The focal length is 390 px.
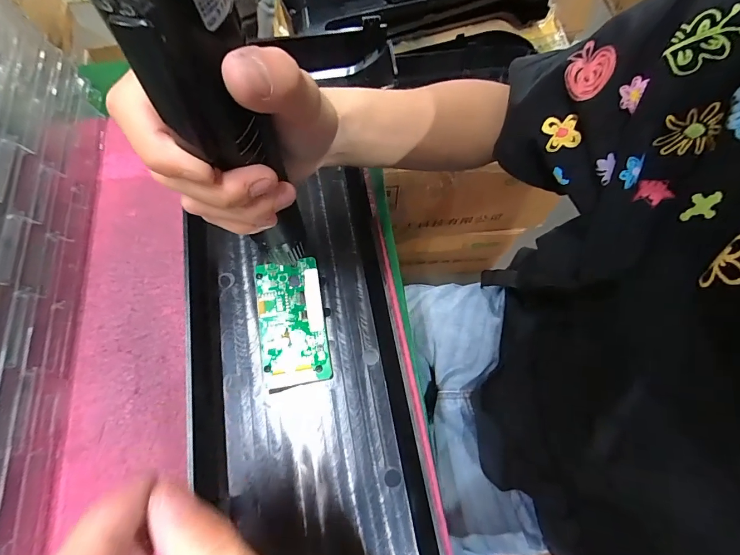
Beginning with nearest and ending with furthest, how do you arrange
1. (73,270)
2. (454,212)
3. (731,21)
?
1. (731,21)
2. (73,270)
3. (454,212)

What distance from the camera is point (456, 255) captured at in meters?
1.01

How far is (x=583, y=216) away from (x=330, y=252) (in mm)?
219

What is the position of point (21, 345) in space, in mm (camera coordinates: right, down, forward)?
(-227, 45, 253)

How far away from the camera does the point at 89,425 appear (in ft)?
0.89

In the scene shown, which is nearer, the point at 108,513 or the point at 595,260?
the point at 108,513

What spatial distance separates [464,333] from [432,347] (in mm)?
44

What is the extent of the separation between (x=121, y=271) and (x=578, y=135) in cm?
37.3

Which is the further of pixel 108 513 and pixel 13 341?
pixel 13 341

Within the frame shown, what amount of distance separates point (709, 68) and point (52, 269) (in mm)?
446

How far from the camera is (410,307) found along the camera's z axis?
0.53 meters

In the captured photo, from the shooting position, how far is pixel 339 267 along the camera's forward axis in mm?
310

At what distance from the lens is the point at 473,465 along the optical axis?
0.44 meters

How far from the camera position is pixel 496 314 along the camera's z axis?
1.594ft

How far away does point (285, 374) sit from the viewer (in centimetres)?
27.2

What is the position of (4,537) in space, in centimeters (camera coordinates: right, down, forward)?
(-21.4, 15.2, 22.7)

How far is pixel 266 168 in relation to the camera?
0.567 ft

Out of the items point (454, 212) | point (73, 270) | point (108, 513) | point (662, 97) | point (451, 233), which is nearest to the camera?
point (108, 513)

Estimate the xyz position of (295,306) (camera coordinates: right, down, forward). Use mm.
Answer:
(-57, 22, 294)

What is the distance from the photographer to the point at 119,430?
0.27 meters

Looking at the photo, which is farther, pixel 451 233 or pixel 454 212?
pixel 451 233

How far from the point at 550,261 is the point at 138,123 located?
337mm

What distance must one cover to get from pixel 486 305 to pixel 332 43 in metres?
0.34
